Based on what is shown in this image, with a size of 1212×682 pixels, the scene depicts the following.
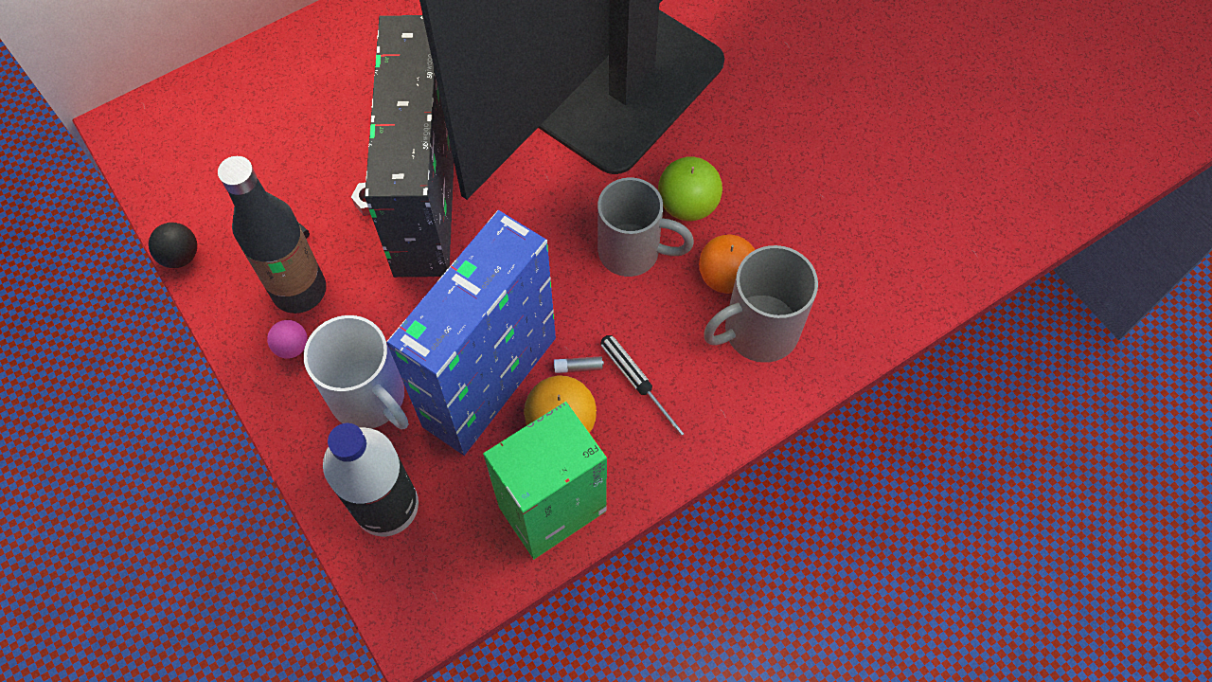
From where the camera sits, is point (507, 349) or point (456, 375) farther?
point (507, 349)

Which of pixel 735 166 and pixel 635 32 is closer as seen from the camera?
pixel 635 32

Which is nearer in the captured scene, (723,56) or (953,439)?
(723,56)

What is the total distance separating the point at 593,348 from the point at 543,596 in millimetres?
264

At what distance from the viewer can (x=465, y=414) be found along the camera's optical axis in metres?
1.068

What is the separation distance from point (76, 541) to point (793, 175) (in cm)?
152.0

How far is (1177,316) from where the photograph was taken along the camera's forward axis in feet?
7.404

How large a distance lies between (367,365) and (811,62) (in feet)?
2.067

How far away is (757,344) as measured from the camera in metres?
1.144

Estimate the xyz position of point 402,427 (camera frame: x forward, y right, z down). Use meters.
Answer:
(1.098, -0.198, 0.084)

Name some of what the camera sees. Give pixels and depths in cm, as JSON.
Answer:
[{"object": "screwdriver", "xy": [632, 372], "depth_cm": 115.8}, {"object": "bottle", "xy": [272, 240], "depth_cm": 107.2}]

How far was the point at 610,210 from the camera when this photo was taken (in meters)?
1.205

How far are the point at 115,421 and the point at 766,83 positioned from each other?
1470mm

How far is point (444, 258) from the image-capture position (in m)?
1.186

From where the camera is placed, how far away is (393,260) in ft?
3.887

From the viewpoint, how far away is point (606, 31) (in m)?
1.207

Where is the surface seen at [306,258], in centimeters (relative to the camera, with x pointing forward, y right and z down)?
(113.7, -30.2, -8.3)

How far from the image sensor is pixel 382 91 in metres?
1.121
